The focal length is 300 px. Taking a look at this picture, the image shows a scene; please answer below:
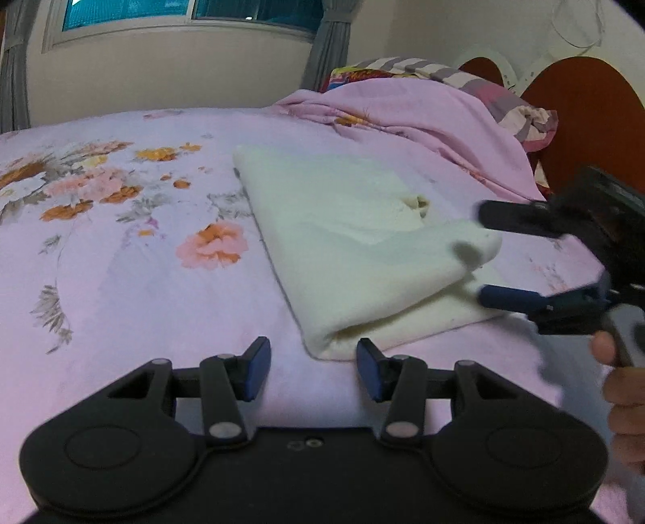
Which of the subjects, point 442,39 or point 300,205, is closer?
point 300,205

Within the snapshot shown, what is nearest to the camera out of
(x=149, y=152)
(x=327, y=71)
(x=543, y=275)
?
(x=543, y=275)

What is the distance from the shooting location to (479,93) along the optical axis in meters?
0.61

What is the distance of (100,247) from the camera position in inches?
7.40

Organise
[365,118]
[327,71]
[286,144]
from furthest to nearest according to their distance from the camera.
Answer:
1. [327,71]
2. [365,118]
3. [286,144]

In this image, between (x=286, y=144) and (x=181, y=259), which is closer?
(x=181, y=259)

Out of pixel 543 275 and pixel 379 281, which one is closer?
pixel 379 281

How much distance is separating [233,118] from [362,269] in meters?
0.66

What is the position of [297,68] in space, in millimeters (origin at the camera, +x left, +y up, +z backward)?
(107, 1191, -1455)

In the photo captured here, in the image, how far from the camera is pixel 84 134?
47.5 cm

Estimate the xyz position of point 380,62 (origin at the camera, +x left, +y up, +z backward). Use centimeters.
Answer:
(-22.1, 71.5, -82.0)

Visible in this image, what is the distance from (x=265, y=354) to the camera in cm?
13.0

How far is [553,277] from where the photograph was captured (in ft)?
1.01

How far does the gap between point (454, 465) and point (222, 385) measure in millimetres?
65

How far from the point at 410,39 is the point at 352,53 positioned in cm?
37.6

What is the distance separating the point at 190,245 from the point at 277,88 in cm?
165.0

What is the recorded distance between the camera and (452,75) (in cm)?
66.8

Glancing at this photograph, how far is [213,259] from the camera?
209mm

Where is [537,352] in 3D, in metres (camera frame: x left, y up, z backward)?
(-0.176, -0.064, -0.182)

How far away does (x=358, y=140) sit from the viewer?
24.59 inches

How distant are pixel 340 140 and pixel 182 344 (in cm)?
57.6

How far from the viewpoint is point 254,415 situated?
0.12m

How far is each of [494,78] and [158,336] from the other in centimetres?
136.5
